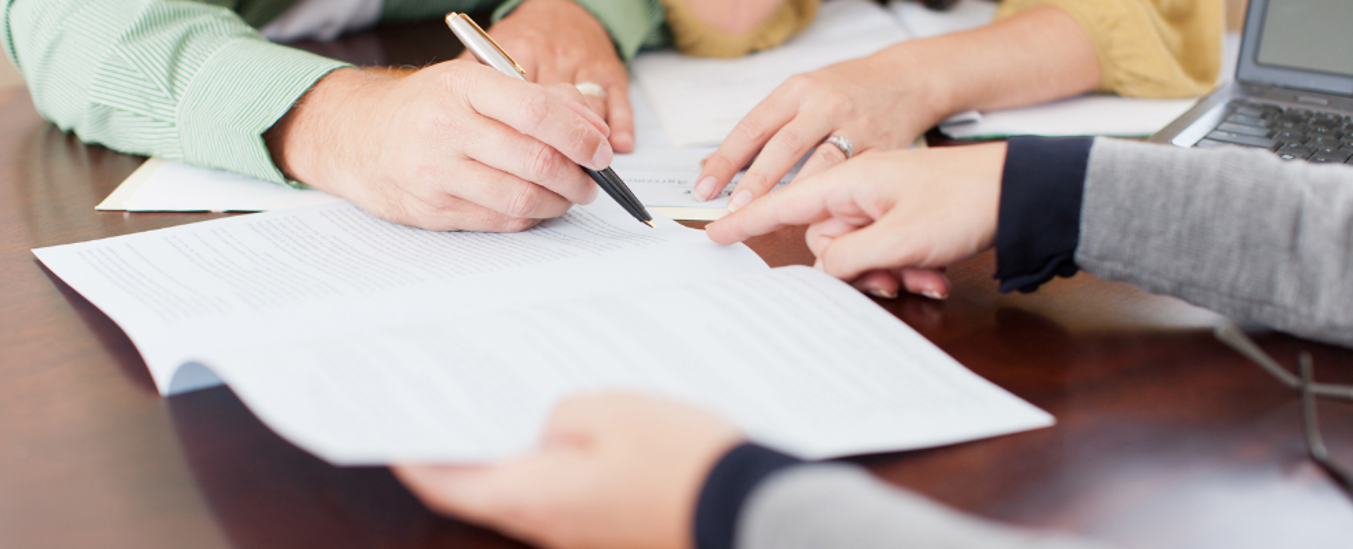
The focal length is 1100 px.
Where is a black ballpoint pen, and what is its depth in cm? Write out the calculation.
Location: (515, 70)
Endpoints: (452, 13), (655, 227)
Apparent size = √((655 − 452)² + (227 − 13)²) = 295 px
Physical size ≈ 14.1 cm
Depth = focal length × physical size ÷ apparent size = 1100 × 14.1 ÷ 295 = 52.6 cm
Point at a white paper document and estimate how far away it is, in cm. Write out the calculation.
Location: (515, 332)
Endpoints: (34, 250), (1050, 422)
Apparent size = √((1050 − 34)² + (422 − 250)²) = 1030 px
Physical size ≈ 37.1 cm
Depth = focal length × physical size ÷ apparent size = 1100 × 37.1 ÷ 1030 = 39.6 cm
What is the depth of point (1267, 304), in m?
0.413
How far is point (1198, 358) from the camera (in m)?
0.415
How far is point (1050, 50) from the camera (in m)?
0.700
